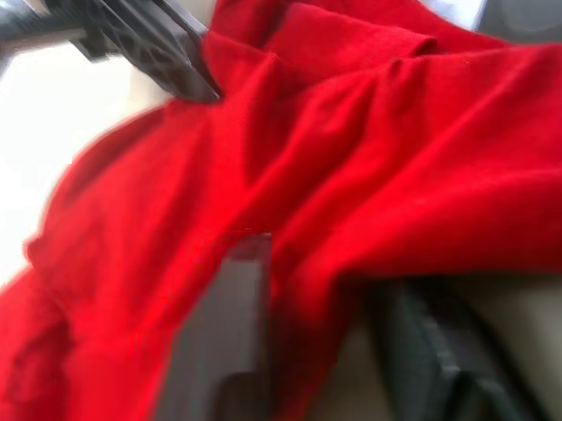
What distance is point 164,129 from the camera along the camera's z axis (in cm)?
15.6

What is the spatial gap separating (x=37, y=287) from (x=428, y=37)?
157mm

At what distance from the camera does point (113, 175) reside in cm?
15.2

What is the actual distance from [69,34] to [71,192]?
0.248ft

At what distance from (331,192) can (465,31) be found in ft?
0.168

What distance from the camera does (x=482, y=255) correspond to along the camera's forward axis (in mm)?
66

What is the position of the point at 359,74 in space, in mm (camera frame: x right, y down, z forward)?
(20, -35, 105)

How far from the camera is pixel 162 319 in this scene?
10.6cm

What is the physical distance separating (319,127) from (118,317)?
3.17 inches

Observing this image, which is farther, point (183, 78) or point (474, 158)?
point (183, 78)

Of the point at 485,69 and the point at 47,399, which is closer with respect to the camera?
the point at 485,69

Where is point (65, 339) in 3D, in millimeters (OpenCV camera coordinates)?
(-76, 46, 141)

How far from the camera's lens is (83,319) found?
13.6cm

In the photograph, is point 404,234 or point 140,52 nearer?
point 404,234

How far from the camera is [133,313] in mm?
118

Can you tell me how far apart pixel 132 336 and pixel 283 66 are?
92mm

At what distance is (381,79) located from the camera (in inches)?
3.80

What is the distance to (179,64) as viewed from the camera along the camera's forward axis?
0.151 m

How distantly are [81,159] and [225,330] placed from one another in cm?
13.2

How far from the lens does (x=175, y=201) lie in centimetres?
12.0

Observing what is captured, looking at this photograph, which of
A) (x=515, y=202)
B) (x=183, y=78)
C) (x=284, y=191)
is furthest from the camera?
(x=183, y=78)

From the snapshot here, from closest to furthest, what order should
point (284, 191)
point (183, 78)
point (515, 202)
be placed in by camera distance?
point (515, 202)
point (284, 191)
point (183, 78)

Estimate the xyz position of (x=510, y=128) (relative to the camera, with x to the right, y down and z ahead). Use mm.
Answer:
(41, -15, 73)
